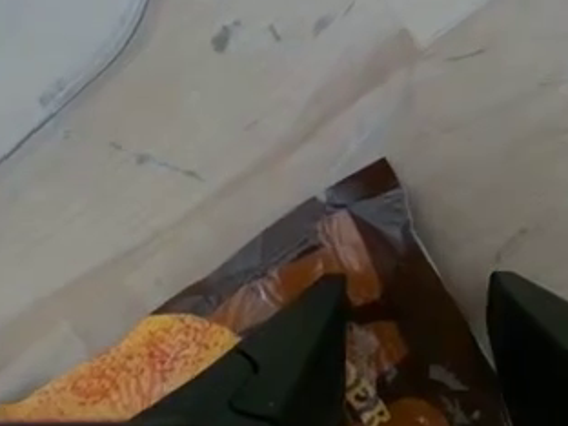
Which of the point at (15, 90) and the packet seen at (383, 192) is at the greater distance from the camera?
The point at (15, 90)
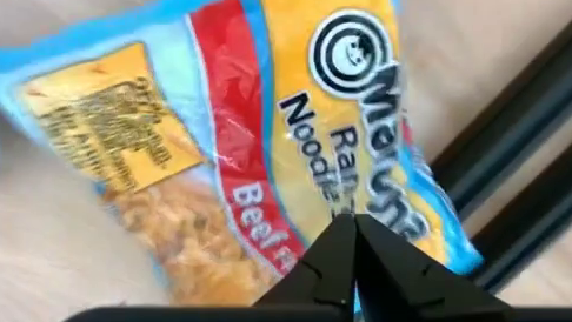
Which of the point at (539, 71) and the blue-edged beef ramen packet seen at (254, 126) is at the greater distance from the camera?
The point at (539, 71)
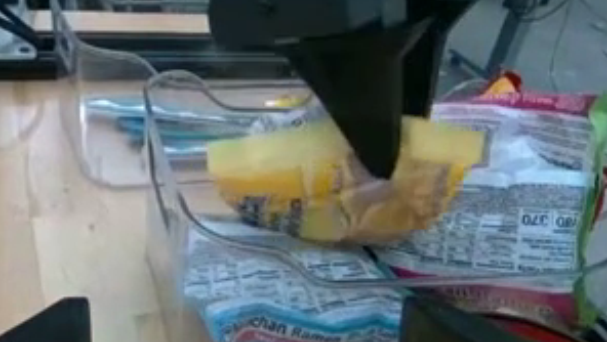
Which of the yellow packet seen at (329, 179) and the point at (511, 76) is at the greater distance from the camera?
The point at (511, 76)
